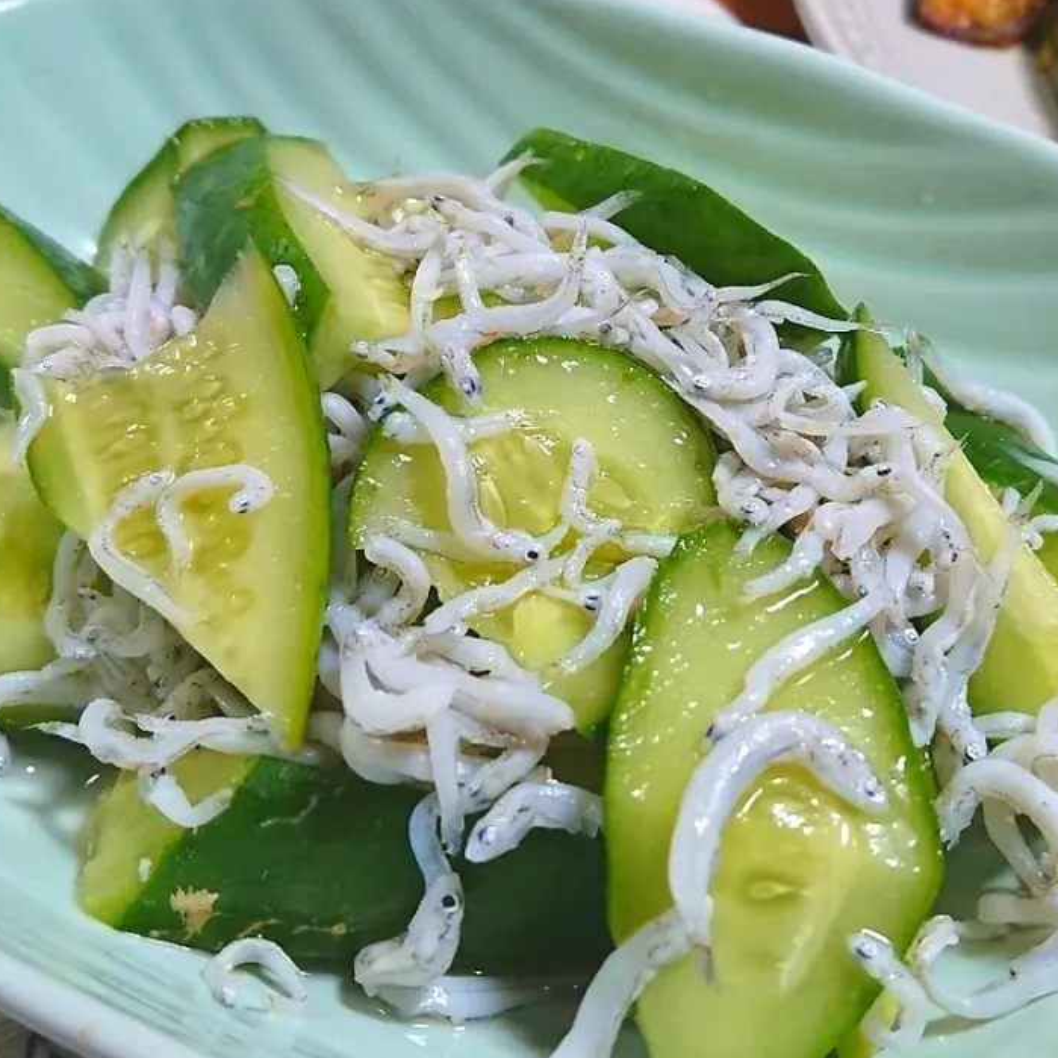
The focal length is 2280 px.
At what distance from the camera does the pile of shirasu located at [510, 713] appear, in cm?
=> 20.4 centimetres or so.
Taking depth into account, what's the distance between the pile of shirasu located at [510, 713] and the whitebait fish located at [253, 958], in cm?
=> ~3.2 centimetres
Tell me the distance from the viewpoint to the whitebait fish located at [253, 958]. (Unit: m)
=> Around 0.205 metres.
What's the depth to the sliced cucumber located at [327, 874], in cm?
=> Close to 20.6 centimetres.
